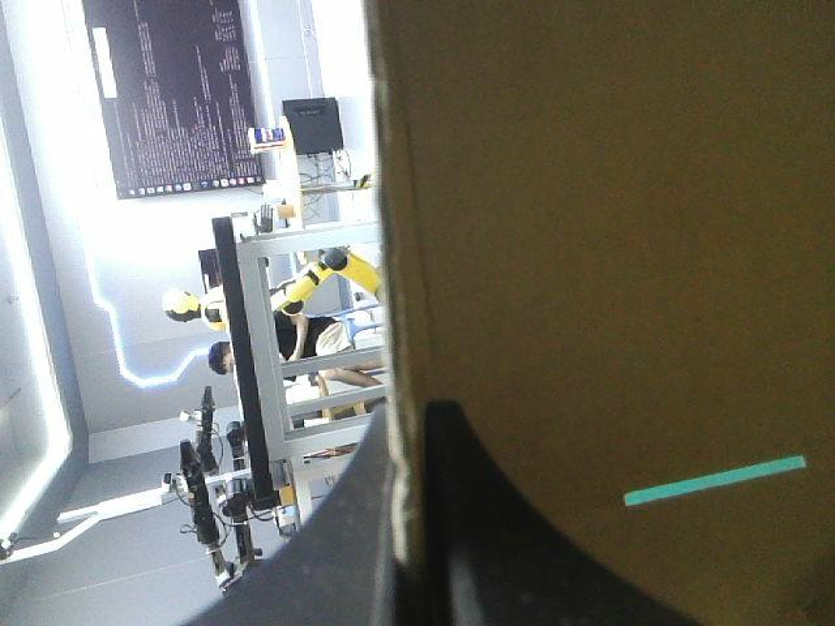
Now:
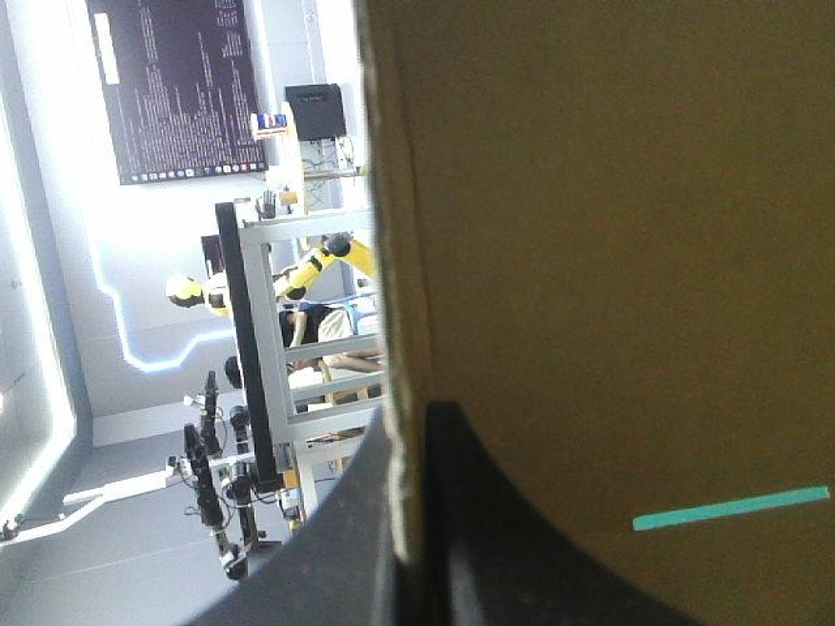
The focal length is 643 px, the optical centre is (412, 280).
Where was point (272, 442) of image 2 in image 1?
[268, 458]
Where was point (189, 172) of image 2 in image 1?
[187, 186]
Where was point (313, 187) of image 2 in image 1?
[311, 200]
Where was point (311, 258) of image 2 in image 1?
[308, 272]
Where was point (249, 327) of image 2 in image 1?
[246, 341]
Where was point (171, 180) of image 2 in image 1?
[168, 194]
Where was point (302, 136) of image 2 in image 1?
[299, 150]
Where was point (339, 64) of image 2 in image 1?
[337, 79]
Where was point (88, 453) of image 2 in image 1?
[83, 470]
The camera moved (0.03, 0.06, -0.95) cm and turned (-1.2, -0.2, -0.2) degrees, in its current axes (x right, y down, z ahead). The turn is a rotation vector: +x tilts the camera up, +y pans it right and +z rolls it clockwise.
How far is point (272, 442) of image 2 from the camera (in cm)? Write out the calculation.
Match in image 1: (268, 458)
Lens distortion: small
Corrected for the turn = (268, 458) rotated by (1.2, 0.2, 0.2) degrees = (271, 443)
Shift in x = 271 - 272 = -1 px, too small to triangulate
Depth by eye ≈ 157.2 cm
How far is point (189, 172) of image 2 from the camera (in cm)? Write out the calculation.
Match in image 1: (187, 186)
Lens distortion: small
Corrected for the turn = (187, 186) rotated by (1.2, 0.2, 0.2) degrees = (189, 172)
Shift in x = 189 - 189 = 0 px, too small to triangulate
Depth by eye ≈ 451.3 cm
